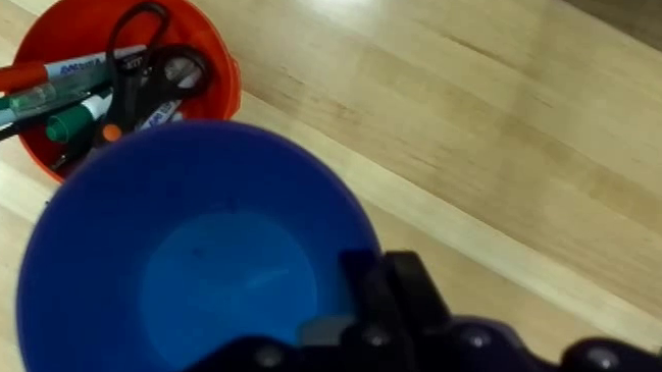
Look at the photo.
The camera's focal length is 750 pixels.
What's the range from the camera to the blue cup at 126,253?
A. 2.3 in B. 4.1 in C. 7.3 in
C. 7.3 in
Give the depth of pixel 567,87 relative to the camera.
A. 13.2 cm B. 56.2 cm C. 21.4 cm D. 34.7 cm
B. 56.2 cm
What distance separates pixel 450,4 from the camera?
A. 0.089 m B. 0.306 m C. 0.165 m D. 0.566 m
D. 0.566 m
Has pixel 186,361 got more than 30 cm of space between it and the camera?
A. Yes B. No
B. No
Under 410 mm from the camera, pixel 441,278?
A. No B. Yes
A. No
